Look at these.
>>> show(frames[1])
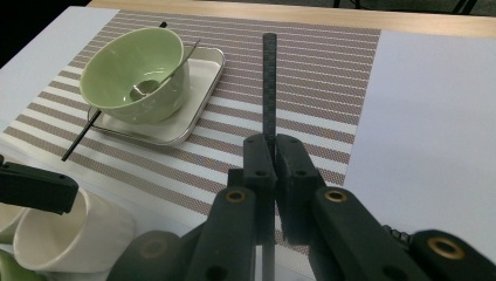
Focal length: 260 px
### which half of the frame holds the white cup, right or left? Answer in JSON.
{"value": "left"}

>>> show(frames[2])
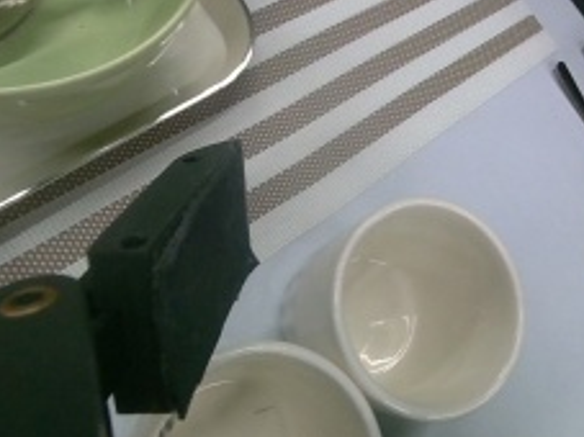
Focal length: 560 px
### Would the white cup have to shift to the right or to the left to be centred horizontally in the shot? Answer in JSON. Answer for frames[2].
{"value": "left"}

